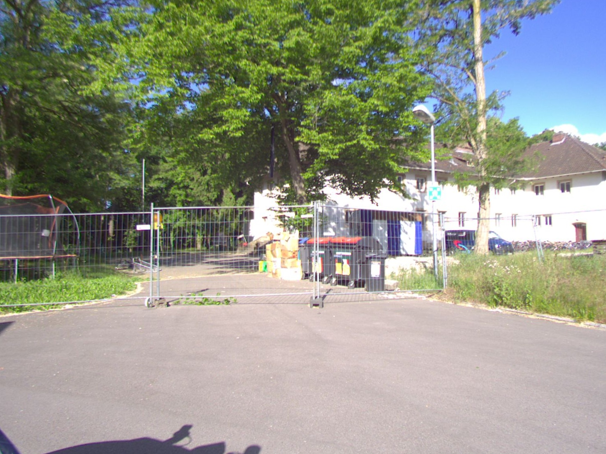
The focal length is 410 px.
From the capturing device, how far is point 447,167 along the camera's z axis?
39.9 metres

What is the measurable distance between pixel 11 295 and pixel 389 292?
29.4 feet

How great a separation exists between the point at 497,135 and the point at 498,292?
638 inches

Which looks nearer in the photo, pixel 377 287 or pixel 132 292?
pixel 377 287

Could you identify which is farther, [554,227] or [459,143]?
[554,227]

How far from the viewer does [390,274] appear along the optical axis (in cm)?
1225

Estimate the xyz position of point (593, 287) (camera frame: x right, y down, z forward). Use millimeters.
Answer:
(5088, 1037, 7122)

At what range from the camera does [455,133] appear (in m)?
19.6

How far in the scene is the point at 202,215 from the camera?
41822 millimetres

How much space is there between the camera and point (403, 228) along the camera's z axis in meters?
22.5

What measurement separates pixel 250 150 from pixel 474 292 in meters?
11.5

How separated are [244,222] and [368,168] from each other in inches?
1122

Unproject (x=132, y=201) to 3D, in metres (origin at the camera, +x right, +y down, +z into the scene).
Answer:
(-29.56, -4.27, 71.93)

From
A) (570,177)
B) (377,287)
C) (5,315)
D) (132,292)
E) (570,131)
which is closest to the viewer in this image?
(5,315)

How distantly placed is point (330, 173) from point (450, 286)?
9532mm

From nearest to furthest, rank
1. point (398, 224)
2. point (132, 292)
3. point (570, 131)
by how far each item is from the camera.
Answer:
point (132, 292), point (398, 224), point (570, 131)

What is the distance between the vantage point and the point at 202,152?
57.4 ft

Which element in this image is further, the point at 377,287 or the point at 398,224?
the point at 398,224

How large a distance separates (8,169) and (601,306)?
76.1 ft

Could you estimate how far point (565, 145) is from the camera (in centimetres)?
4437

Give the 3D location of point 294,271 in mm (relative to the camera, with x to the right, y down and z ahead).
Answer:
(-276, 1477, 14024)

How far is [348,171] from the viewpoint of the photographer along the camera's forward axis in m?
15.4

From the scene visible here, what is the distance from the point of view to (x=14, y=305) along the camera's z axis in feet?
27.3
